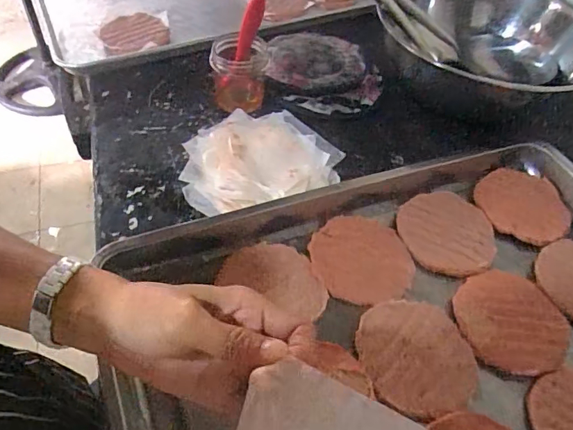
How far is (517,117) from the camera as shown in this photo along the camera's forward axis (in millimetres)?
624

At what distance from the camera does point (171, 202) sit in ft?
1.905

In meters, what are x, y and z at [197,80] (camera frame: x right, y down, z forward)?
(-0.142, -0.214, 0.723)

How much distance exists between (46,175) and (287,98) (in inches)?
54.15

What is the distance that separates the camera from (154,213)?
56.8 cm

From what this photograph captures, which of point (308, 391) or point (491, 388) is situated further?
point (491, 388)

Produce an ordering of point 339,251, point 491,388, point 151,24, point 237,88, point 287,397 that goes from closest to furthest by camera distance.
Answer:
point 287,397 → point 491,388 → point 339,251 → point 237,88 → point 151,24

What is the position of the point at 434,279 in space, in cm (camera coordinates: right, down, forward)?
(16.3, 7.1, 53.3)

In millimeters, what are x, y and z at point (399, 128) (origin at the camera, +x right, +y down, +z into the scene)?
(158, -123, 665)

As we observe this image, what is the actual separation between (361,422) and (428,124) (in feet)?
1.657

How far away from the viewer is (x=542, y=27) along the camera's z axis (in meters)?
0.694

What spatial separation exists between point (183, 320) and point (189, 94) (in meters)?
0.530

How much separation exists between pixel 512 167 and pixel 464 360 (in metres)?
0.289

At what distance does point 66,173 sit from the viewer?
1.707 m

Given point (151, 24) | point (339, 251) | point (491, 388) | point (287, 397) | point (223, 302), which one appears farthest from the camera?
point (151, 24)

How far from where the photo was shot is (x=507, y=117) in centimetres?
62.5

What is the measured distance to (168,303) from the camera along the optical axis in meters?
0.251

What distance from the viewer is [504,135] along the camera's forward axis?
2.130 feet

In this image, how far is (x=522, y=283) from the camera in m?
0.523

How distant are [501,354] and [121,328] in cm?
38.0

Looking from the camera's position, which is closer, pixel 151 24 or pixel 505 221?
pixel 505 221

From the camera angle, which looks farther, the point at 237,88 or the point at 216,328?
the point at 237,88

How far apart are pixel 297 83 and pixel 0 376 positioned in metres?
0.523
